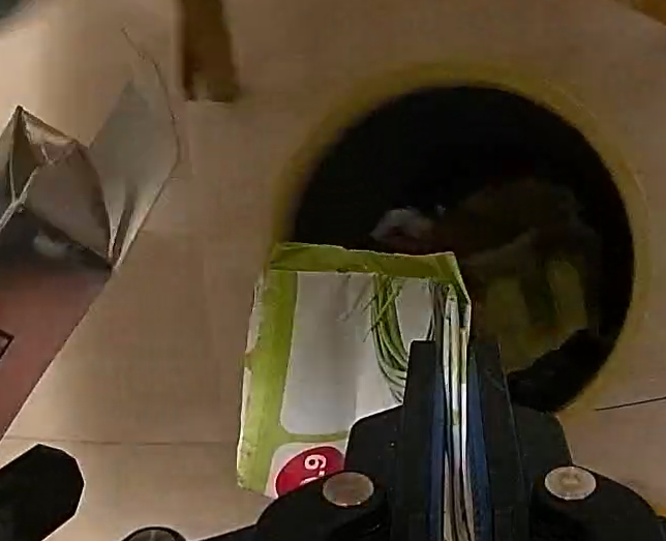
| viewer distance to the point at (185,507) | 739mm |
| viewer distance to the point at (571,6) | 517mm |
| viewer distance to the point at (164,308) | 743mm |
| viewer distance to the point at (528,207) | 432mm |
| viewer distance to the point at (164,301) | 744mm |
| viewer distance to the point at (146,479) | 766mm |
